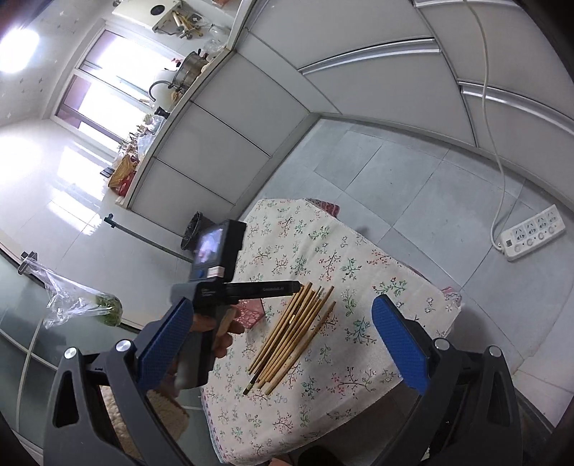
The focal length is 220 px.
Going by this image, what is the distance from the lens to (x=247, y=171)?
54.66 inches

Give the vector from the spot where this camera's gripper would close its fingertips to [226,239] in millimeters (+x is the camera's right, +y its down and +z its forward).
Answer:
(-70, -34, 135)

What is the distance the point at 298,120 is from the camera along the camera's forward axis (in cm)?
130.0

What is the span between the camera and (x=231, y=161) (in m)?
1.314

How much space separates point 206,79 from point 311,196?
0.925 meters

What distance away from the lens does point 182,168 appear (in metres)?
1.230

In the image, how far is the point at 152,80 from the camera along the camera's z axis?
4.322 ft

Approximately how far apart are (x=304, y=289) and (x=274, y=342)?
0.129 m

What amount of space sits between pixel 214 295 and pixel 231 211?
132.9 centimetres

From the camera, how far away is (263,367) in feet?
1.346

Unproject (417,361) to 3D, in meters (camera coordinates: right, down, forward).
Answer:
(0.050, 0.046, 0.062)

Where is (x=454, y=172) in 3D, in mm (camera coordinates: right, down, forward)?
(531, -201, 512)

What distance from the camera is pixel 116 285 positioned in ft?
2.478

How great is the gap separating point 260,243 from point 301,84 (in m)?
0.875

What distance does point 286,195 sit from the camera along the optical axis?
3.986ft

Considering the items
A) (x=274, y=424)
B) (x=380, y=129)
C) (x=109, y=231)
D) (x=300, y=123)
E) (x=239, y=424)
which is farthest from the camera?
(x=300, y=123)

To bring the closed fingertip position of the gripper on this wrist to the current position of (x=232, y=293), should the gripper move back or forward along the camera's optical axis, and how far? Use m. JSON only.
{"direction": "forward", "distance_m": 0.113}

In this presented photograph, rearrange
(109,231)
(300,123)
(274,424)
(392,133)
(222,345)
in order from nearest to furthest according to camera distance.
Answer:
(222,345), (274,424), (392,133), (109,231), (300,123)

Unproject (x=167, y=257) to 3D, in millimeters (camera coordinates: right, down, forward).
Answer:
(-693, 120, 1193)

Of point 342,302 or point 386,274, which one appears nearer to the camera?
point 386,274

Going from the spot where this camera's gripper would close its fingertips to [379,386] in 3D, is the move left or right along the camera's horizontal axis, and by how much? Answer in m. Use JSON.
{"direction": "right", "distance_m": 0.134}

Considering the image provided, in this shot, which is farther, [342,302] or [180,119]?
[180,119]

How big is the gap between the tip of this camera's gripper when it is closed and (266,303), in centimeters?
39.2

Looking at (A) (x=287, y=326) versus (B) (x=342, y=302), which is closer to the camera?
(B) (x=342, y=302)

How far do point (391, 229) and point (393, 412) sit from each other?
53.3 cm

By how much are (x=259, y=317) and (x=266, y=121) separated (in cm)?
118.4

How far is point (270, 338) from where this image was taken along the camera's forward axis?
0.431 metres
